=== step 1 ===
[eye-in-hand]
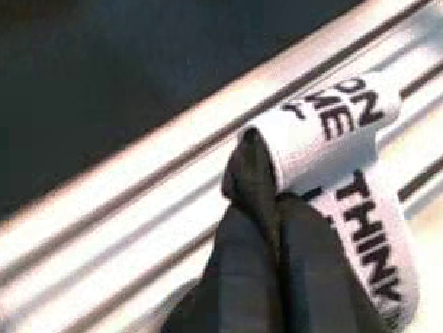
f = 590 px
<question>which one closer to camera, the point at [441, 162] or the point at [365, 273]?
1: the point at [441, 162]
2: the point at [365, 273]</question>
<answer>2</answer>
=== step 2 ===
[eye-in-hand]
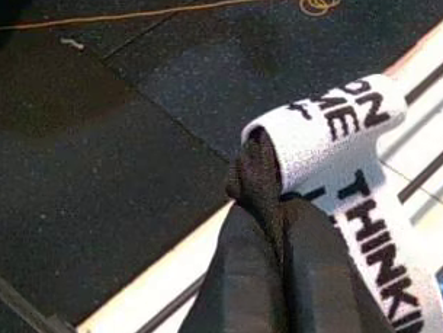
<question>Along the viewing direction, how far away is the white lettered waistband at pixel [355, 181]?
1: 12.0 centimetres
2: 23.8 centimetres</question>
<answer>1</answer>
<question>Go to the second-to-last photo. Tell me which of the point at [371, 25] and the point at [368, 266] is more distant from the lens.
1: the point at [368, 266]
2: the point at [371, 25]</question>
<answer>2</answer>
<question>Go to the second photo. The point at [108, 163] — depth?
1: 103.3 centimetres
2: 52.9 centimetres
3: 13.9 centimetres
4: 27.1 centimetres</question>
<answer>1</answer>
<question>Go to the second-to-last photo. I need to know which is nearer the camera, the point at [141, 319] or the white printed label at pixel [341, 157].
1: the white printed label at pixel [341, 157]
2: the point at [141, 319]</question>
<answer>1</answer>
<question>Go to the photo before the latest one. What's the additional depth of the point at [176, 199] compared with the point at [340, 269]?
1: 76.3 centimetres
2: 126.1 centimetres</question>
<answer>1</answer>
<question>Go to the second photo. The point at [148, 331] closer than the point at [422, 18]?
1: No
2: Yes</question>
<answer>2</answer>
